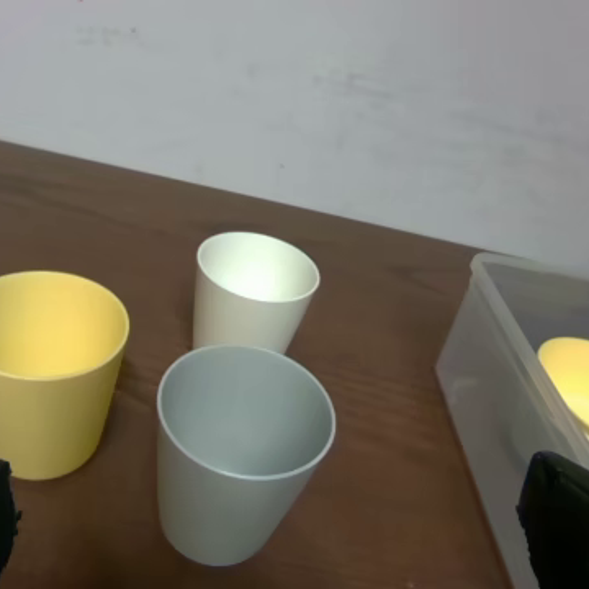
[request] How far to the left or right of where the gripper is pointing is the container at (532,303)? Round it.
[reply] 20 centimeters to the right
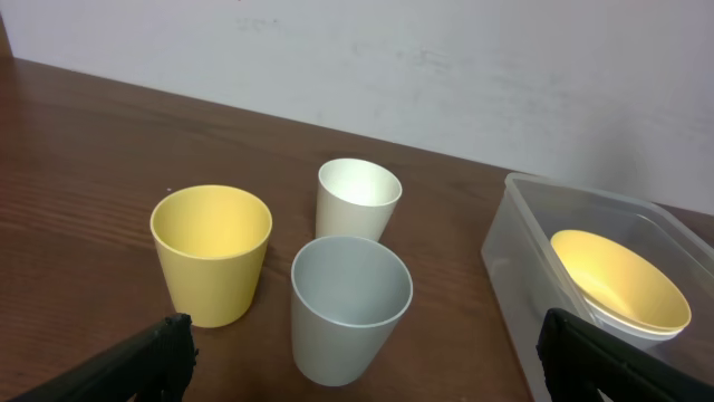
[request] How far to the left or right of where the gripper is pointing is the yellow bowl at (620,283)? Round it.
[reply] 26 centimeters to the right
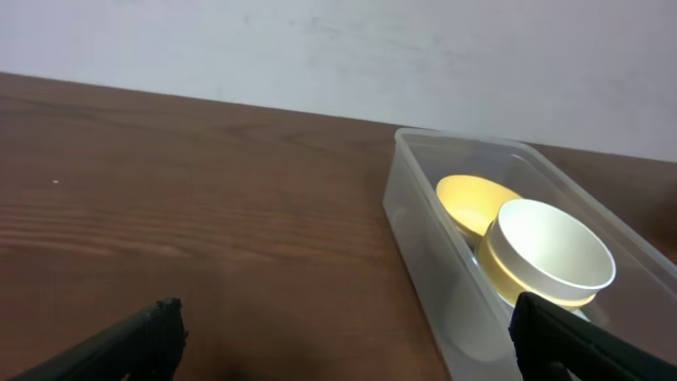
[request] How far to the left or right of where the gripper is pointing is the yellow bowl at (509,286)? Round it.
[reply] 11 centimeters to the right
